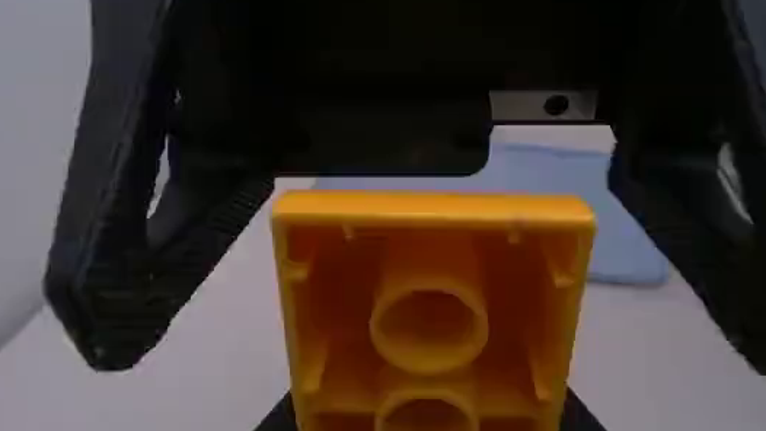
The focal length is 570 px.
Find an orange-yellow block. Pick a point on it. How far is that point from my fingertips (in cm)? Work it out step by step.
Where the fingertips would meet: at (427, 401), depth ~ 9.5 cm
Orange-yellow block: at (433, 305), depth ~ 7.0 cm
Forward = object depth - fingertip depth = 7.0 - 9.5 = -2.5 cm
Right of the fingertips ~ 0.1 cm
Down from the fingertips ~ -2.1 cm
Total distance = sqrt(forward**2 + right**2 + down**2) = sqrt((-2.5)**2 + 0.1**2 + (-2.1)**2) = 3.3 cm
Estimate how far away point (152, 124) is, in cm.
7.1
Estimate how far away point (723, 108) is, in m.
0.076
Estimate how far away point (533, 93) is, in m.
0.135
